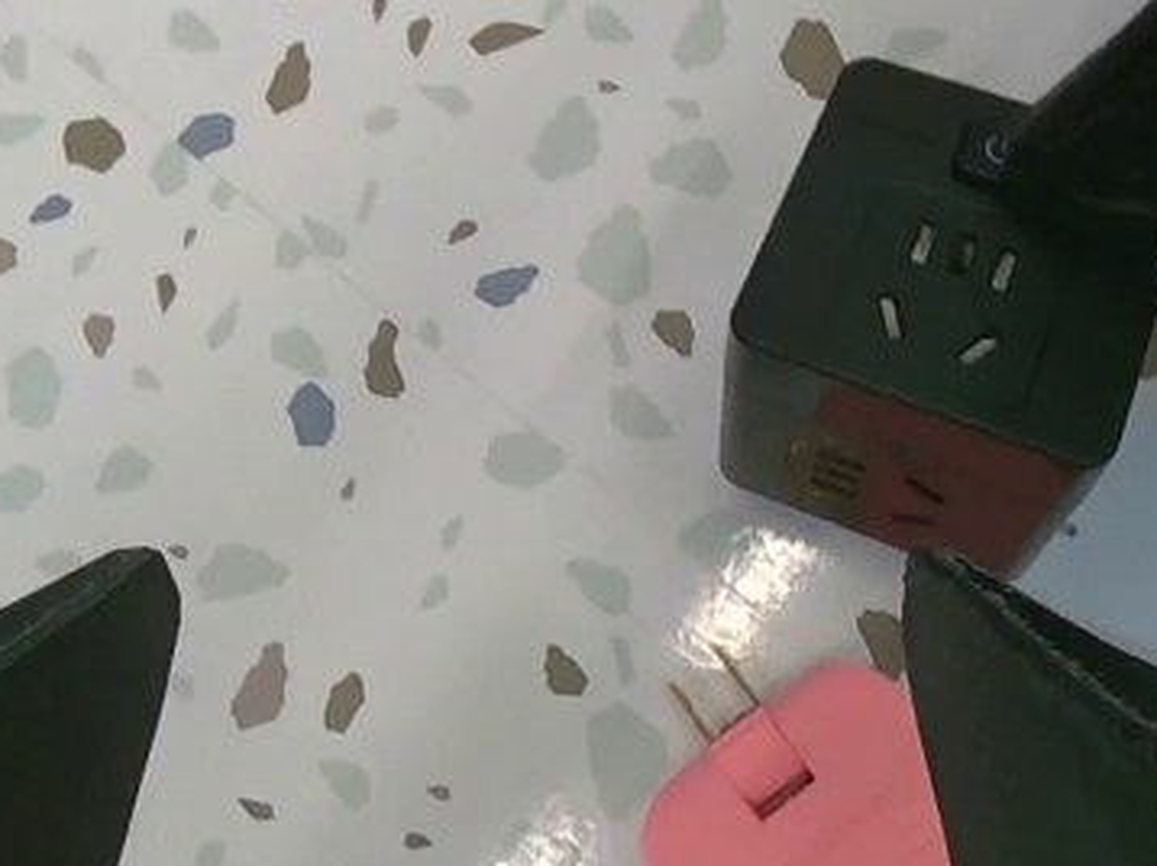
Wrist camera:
The location of the black cube socket at 938,344: how do I move the pink adapter at 793,841 there, using the camera's left/right, up/down and forward/back?
A) 0.5 in to the right, 3.9 in down, 2.5 in back
B) 0.5 in to the right, 3.9 in up, 2.5 in back
B

Based on the photo, is the black cube socket narrow enough to grip with fingers that open to 4.4 in?
A) Yes
B) No
A

